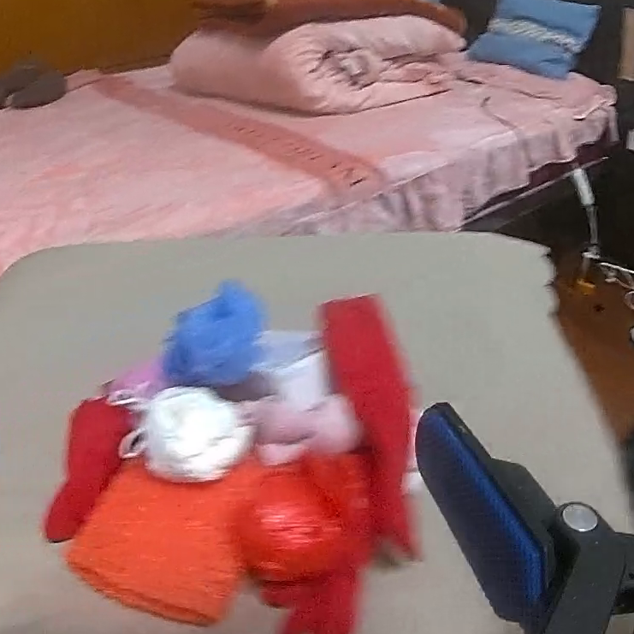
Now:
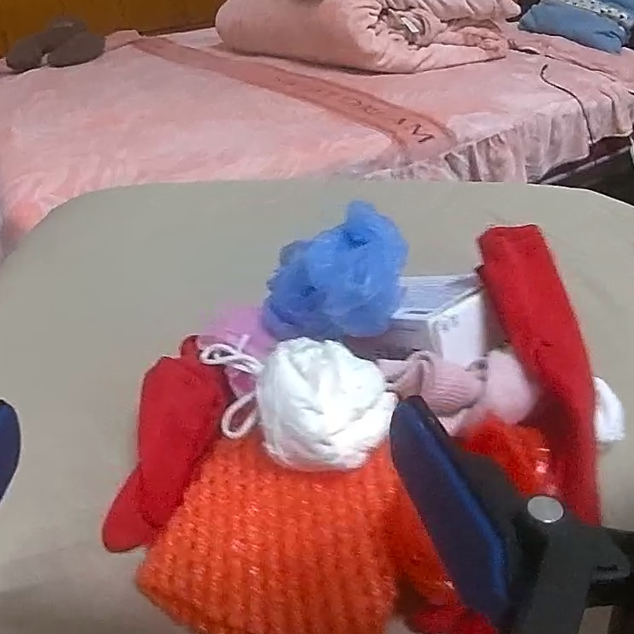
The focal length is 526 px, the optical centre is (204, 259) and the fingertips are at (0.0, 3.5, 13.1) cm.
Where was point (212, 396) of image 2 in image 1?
[118, 428]
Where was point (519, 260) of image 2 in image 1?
[354, 325]
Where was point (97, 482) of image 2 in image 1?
[40, 492]
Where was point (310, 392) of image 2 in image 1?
[175, 426]
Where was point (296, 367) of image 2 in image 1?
[168, 408]
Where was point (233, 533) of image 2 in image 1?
[130, 525]
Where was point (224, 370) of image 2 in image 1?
[125, 409]
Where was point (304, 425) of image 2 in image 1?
[169, 450]
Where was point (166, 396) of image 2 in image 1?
[86, 429]
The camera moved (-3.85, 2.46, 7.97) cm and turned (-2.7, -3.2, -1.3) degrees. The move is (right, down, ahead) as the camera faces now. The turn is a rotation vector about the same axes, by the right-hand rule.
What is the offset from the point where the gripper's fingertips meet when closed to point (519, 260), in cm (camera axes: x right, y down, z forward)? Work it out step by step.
In image 1: (354, 325)
Lens distortion: too large to triangulate
Depth by eye: about 19.8 cm
Right of the camera: about 13.7 cm
Down from the camera: about 0.1 cm
Offset = (right, down, depth) - fingertips = (13.7, 0.1, 19.8) - (0.0, 3.5, 13.1) = (13.7, -3.4, 6.7) cm
Would the fingertips close on that exact spot? no
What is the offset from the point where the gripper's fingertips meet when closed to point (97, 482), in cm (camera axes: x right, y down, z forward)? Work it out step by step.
In image 1: (40, 492)
Lens distortion: too large to triangulate
Depth by eye: about 23.2 cm
Right of the camera: about -5.1 cm
Down from the camera: about 10.7 cm
Offset = (right, down, depth) - fingertips = (-5.1, 10.7, 23.2) - (0.0, 3.5, 13.1) = (-5.1, 7.2, 10.1) cm
Would the fingertips close on that exact spot? no
